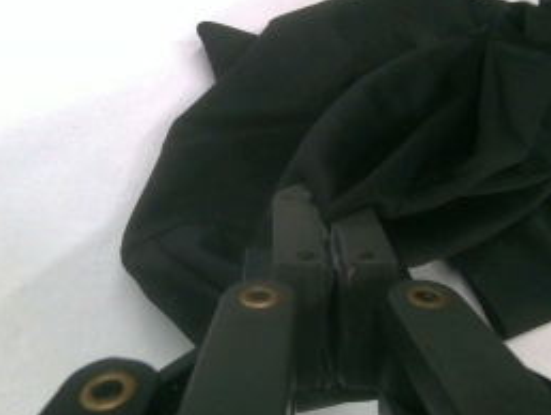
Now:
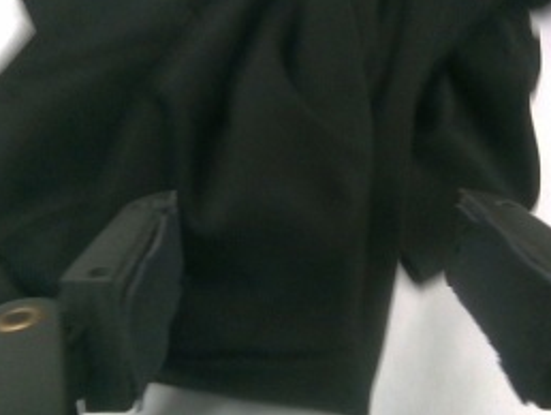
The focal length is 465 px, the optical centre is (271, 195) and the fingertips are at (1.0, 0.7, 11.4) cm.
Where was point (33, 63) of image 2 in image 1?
[209, 111]
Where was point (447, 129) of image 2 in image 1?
[534, 218]
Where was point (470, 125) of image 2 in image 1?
out of view
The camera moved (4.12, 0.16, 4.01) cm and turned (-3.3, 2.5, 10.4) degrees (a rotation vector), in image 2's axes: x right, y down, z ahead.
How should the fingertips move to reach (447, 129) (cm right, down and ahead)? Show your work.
Match in image 1: (534, 218)
Lens distortion: small
Corrected for the turn = (534, 218) rotated by (3.3, -2.5, -10.4) degrees = (506, 146)
Parallax in x = 506 − 447 = 59 px
Pixels from centre = 506 − 271 = 235 px
Depth = (focal length × move right − pixels from centre × move ahead) ÷ parallax = (465 × 4.12 − 235 × 4.01) ÷ 59 = (1915.8 − 942.35) ÷ 59 = 973.45 ÷ 59 = 16.5 cm
Right of the camera = (x − centre x) × depth ÷ focal length = (447 − 271) × 16.5 ÷ 465 = 6.2 cm
Down from the camera = (y − centre y) × depth ÷ focal length = (129 − 195) × 16.5 ÷ 465 = -2.3 cm
Offset = (right, down, depth) − fingertips = (6.2, -2.3, 16.5) − (1.0, 0.7, 11.4) = (5.2, -3.0, 5.1) cm
Between the fingers? no
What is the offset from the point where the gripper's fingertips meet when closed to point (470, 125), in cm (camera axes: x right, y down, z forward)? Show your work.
Match in image 1: out of view, so can't triangulate
Depth ≈ 17.6 cm
Right of the camera = (x − centre x) × depth ÷ focal length = (470 − 271) × 17.6 ÷ 465 = 7.5 cm
Down from the camera = (y − centre y) × depth ÷ focal length = (125 − 195) × 17.6 ÷ 465 = -2.6 cm
Offset = (right, down, depth) − fingertips = (7.5, -2.6, 17.6) − (1.0, 0.7, 11.4) = (6.5, -3.3, 6.2) cm
Between the fingers? no
